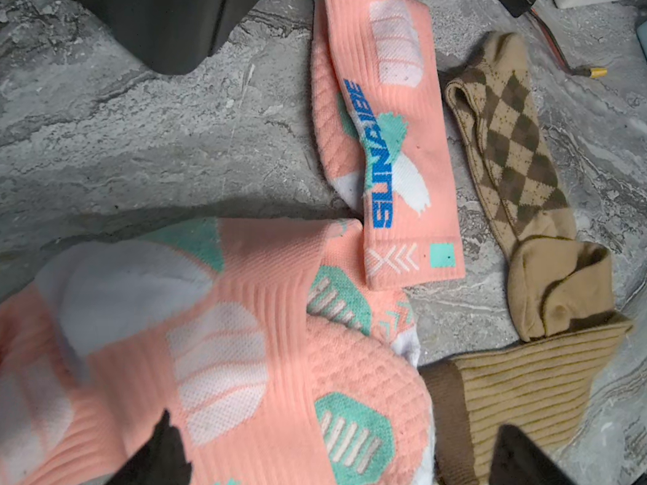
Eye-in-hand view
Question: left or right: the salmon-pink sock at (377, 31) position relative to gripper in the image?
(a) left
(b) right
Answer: (b)

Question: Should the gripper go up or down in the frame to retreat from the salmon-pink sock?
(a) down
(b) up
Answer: (a)

